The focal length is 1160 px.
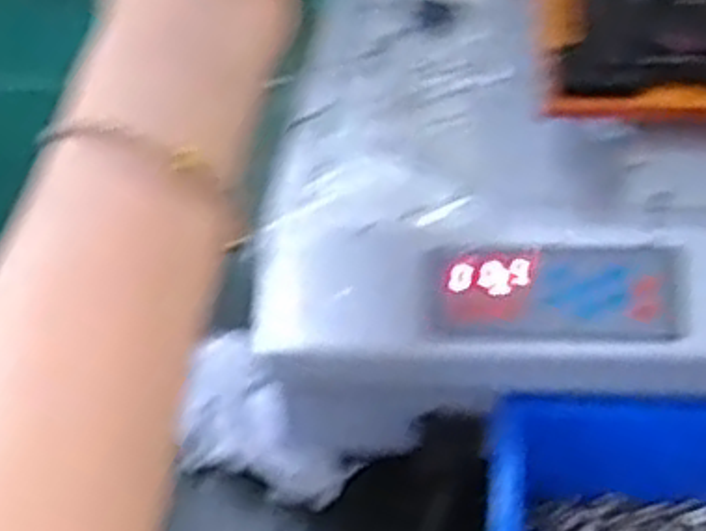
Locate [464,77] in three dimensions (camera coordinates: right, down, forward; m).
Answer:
(0.064, -0.108, 0.667)

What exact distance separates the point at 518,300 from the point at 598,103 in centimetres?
9.7

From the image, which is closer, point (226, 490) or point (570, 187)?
point (570, 187)

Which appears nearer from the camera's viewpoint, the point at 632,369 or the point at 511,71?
the point at 632,369

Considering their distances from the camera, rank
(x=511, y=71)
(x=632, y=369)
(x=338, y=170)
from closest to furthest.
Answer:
(x=632, y=369) → (x=338, y=170) → (x=511, y=71)

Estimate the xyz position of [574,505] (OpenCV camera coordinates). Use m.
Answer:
(0.108, 0.118, 0.560)

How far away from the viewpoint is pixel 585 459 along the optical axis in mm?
556

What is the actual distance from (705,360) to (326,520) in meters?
0.199

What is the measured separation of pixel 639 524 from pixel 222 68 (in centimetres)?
34.8

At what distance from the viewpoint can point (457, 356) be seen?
1.726 feet

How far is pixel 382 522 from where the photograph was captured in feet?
1.862

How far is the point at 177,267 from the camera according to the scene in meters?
0.301

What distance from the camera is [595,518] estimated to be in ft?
1.818

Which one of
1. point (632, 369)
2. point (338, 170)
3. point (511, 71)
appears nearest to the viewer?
point (632, 369)

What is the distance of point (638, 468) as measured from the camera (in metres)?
0.559

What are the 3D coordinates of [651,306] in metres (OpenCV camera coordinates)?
(0.134, 0.018, 0.513)

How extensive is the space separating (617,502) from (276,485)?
177 millimetres

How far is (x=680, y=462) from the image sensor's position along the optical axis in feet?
1.824

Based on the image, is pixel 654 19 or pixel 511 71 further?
pixel 511 71

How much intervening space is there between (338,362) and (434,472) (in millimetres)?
80

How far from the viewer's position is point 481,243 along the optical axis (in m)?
0.534

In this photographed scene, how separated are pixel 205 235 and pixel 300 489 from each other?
32.4cm

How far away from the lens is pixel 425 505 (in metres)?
0.566
